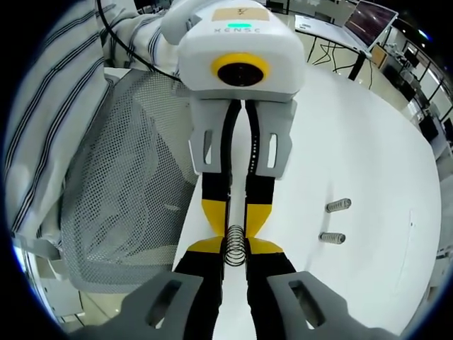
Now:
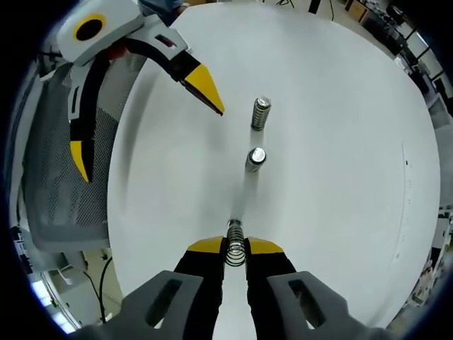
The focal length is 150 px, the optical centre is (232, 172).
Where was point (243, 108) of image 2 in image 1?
[320, 194]
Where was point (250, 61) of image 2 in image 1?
[324, 149]
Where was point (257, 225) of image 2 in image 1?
[317, 276]
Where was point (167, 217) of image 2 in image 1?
hidden
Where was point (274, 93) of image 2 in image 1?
[339, 183]
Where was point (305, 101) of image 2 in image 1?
[355, 189]
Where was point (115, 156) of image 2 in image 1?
[198, 211]
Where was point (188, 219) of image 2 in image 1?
hidden
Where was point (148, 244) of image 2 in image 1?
[227, 293]
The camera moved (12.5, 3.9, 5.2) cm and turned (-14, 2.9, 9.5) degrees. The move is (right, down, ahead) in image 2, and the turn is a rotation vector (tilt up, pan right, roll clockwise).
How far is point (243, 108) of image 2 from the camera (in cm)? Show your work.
Match in image 1: (320, 194)
Lens distortion: too large to triangulate
Estimated depth ≈ 17.9 cm
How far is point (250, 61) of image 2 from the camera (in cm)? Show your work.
Match in image 1: (324, 149)
Lens distortion: too large to triangulate
Estimated depth ≈ 18.7 cm
